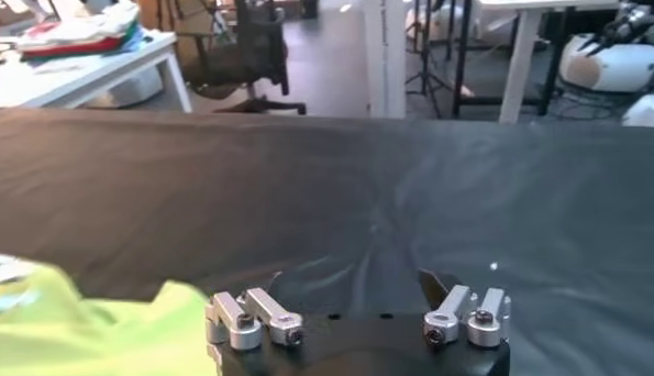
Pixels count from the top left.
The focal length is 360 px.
Pixel column 344, row 77 is at a depth of 2.93 metres.
The yellow fabric at pixel column 80, row 338 is at a depth of 0.26 metres.
Pixel column 188, row 140 is at a depth of 0.55 metres.
Pixel column 305, row 67 is at a depth of 3.19 metres.
Pixel column 528, row 240 is at a depth of 0.32 metres.
Pixel column 599, row 74 is at a depth of 2.14 metres.
From where the picture was taken, pixel column 68, row 45 is about 1.00 metres away.
